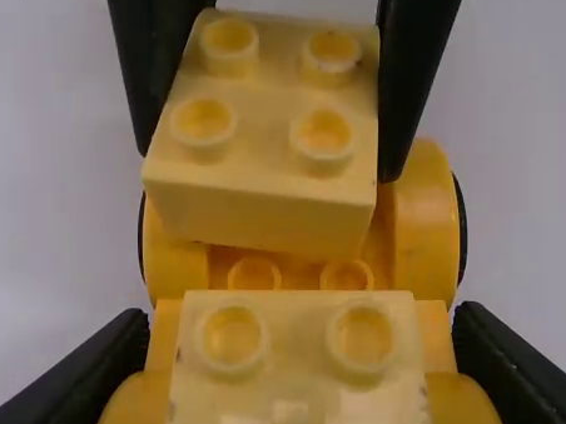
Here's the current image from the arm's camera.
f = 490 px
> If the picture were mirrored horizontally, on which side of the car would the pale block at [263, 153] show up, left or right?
Right
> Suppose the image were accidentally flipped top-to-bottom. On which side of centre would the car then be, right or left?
Right
